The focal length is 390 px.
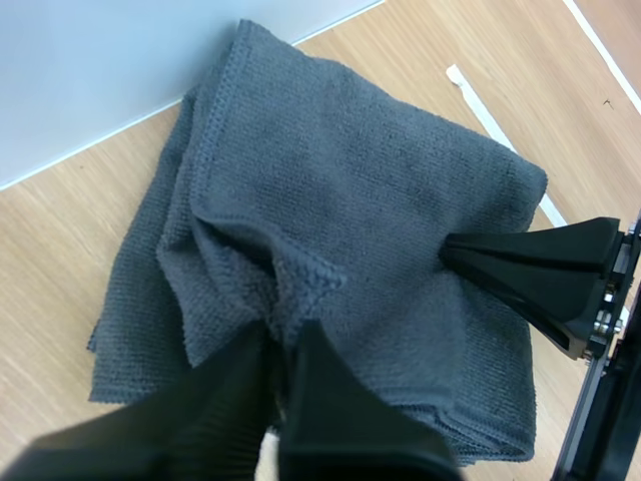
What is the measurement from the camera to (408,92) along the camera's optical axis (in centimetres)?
23.9

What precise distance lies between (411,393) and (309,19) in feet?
0.614

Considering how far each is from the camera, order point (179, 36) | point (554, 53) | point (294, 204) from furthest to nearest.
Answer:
point (554, 53), point (294, 204), point (179, 36)

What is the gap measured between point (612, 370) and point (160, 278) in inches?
7.09

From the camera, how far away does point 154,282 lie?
0.151 meters

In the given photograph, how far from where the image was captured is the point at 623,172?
0.305m

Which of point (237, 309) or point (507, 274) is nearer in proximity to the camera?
point (237, 309)

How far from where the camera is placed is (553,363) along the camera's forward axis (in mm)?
241

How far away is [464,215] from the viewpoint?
0.206 metres

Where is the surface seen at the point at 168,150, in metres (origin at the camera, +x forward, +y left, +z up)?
(0.170, 0.070, 0.038)

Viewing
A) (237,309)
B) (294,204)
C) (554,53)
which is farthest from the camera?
(554,53)

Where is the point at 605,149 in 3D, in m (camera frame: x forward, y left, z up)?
(0.303, -0.218, 0.069)

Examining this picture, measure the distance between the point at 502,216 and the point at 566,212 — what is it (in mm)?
96

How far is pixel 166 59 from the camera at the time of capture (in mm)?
149

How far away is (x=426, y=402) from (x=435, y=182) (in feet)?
0.341

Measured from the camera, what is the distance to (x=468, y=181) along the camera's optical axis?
20.2cm

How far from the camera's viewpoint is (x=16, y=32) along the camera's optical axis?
9.7 cm

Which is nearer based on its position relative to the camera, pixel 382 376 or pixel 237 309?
pixel 237 309

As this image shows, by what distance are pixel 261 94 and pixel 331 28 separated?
9.6 centimetres

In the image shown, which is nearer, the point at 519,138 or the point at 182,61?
the point at 182,61

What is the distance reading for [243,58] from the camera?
0.503ft

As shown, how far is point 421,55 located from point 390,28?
1.02 inches

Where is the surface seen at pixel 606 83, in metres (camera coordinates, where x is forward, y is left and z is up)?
(0.320, -0.232, 0.128)
